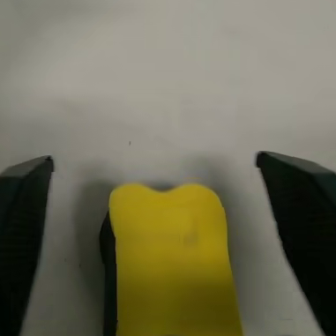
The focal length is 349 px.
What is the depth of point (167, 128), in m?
0.143
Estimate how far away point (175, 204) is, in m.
0.107
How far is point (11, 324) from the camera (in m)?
0.069
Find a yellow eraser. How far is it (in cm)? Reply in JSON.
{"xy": [169, 256], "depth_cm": 9.8}
